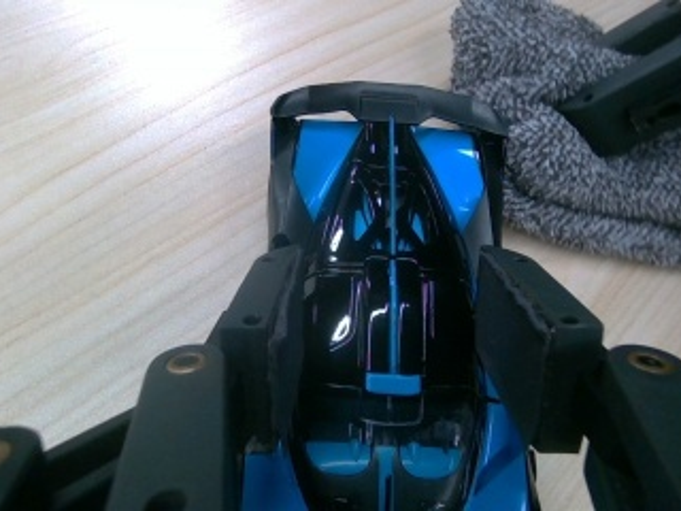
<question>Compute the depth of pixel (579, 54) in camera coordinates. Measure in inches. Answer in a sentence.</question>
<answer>Looking through the camera, pixel (579, 54) is about 5.3 in away.</answer>
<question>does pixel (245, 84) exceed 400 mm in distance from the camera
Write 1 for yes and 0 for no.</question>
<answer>0</answer>
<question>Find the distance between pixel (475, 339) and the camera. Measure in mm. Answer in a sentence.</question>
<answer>From the lens, pixel (475, 339) is about 94 mm away.</answer>
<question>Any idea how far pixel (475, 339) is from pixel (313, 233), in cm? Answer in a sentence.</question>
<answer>Between pixel (475, 339) and pixel (313, 233), the distance is 4.1 cm.</answer>
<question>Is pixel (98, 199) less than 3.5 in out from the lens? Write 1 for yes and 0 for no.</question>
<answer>0</answer>
